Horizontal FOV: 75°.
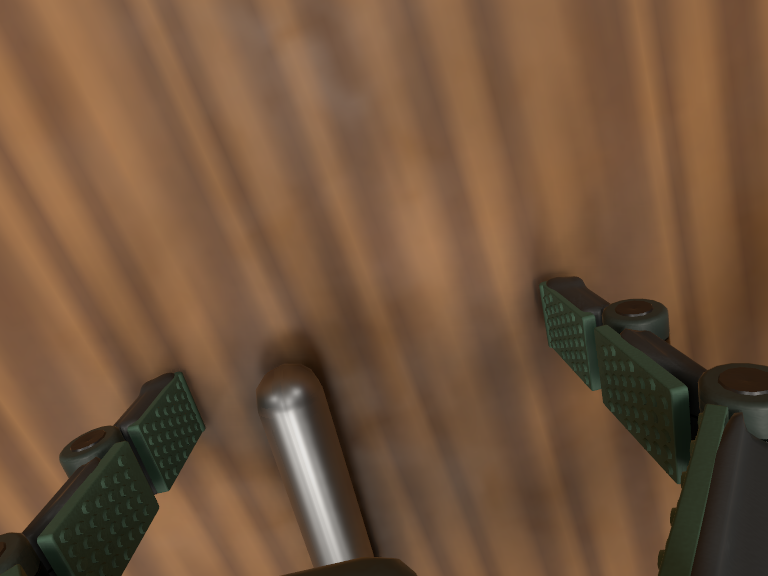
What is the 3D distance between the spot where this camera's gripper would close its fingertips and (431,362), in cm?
2.7

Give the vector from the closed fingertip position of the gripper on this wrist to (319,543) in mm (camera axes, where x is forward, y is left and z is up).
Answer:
(6, 17, -64)

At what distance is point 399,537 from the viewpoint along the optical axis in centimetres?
20.6

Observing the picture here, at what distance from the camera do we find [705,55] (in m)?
0.159

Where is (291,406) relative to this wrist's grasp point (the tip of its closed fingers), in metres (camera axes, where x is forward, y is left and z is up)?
(-0.012, 0.024, -0.012)

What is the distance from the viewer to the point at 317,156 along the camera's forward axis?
0.157 m

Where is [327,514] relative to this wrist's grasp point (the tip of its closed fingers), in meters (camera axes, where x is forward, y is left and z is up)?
(0.002, 0.014, -0.052)

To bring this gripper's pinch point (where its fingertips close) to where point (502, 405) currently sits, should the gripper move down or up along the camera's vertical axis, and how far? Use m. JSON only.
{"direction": "down", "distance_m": 0.019}

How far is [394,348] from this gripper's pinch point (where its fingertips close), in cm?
1.4

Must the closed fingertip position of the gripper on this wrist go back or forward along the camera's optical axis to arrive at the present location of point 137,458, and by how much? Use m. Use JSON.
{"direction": "back", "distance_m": 0.024}

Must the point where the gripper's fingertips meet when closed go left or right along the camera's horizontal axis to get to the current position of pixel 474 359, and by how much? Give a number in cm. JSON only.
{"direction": "right", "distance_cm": 3.9}

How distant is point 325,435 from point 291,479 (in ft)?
0.062

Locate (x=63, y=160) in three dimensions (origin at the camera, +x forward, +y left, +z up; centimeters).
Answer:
(15.1, 9.8, 3.9)

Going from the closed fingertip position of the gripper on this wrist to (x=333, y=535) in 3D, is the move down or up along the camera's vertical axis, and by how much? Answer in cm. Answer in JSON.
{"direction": "down", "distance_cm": 6.1}

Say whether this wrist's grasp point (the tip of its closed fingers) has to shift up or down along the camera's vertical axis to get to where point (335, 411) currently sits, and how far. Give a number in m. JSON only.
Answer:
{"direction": "down", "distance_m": 0.020}

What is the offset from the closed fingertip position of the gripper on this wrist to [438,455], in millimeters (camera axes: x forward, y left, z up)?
(25, -27, -40)

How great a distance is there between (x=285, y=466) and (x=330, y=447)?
16 mm

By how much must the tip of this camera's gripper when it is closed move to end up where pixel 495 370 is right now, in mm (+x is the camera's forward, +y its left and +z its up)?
(16, -48, -5)

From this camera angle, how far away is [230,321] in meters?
0.171

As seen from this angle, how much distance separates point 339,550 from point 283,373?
0.226 ft
